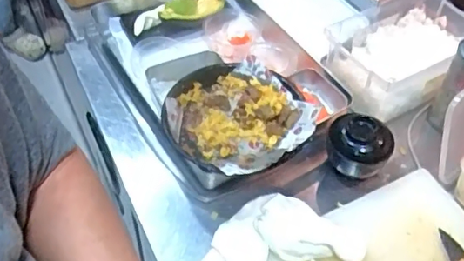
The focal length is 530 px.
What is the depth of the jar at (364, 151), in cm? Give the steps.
Opposite edges: (326, 146), (394, 146)
True span ≈ 10.4 cm
Span in the image = 394 - 326 = 68 px
Depth = focal length * true span / span in the image = 530 * 10.4 / 68 = 81.1 cm
